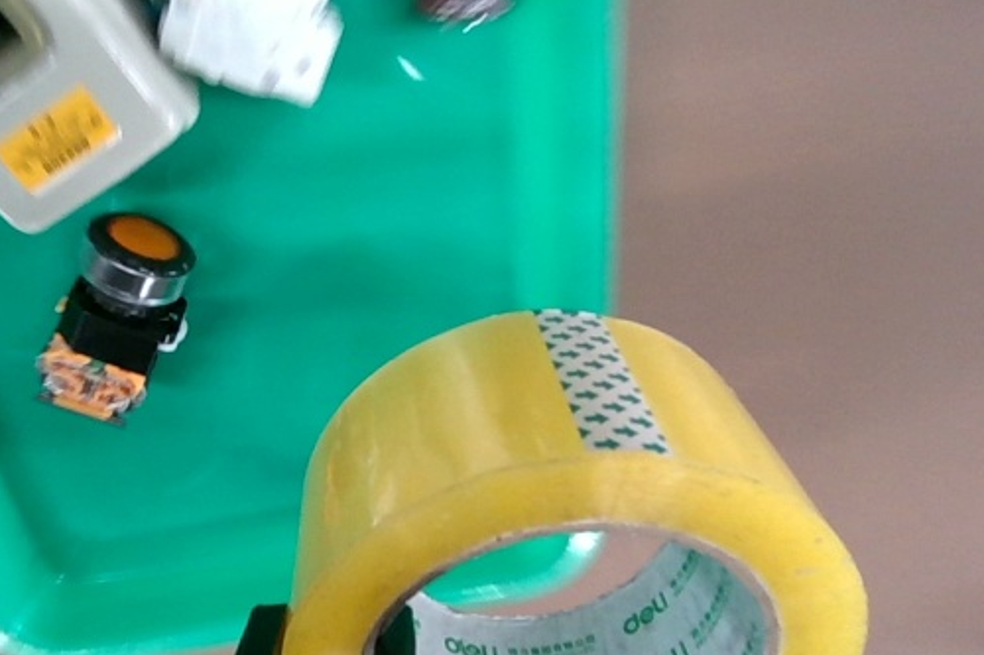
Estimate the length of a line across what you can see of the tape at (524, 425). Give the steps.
True span: about 9.6 cm
Opposite edges: (300, 549), (847, 552)
Span in pixels = sqrt((847 - 300)^2 + (552 - 549)^2) = 547 px
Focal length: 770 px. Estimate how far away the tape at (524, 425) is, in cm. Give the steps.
Depth = focal length * true span / span in pixels = 770 * 9.6 / 547 = 13.5 cm
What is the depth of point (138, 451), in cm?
30.9
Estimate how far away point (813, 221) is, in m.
0.284
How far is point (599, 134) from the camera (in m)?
0.233
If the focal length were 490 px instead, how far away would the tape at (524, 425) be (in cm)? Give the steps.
Depth = focal length * true span / span in pixels = 490 * 9.6 / 547 = 8.6 cm
